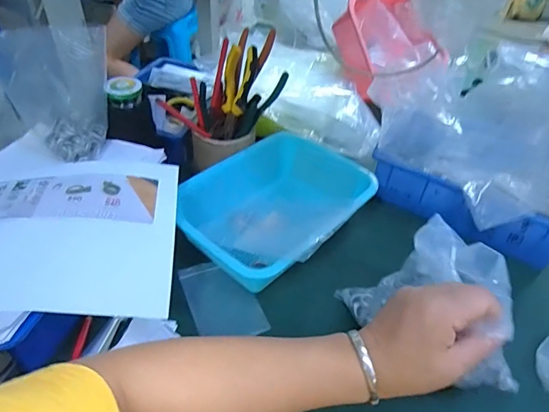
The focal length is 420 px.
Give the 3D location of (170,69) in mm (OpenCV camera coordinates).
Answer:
(-188, -247, 756)

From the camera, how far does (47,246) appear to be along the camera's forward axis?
0.460 m

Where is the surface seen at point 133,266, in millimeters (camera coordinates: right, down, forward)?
(-157, 67, 465)

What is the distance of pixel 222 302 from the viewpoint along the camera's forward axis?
0.508m

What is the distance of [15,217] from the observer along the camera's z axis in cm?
46.0

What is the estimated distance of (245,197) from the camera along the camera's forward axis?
63.1 cm

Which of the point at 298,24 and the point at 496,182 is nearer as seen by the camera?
the point at 496,182

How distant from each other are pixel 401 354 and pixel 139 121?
46.6cm

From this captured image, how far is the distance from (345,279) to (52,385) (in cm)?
38.3

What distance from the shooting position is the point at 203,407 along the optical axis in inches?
10.67

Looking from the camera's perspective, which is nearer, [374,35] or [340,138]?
[340,138]

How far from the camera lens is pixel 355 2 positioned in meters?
0.749

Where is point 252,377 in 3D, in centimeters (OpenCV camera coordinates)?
(-1.5, 11.7, 28.5)

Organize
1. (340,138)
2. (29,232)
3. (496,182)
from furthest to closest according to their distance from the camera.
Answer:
(340,138) > (496,182) > (29,232)

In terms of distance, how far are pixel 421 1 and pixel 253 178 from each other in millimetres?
353

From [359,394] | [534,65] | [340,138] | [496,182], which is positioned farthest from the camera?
[534,65]

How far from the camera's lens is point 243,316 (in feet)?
1.633

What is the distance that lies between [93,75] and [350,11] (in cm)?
45.9

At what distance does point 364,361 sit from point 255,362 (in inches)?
3.14

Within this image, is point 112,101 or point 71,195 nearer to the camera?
point 71,195

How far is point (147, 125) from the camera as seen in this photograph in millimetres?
603

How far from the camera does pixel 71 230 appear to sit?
465mm

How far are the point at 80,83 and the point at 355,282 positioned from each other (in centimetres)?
43.5
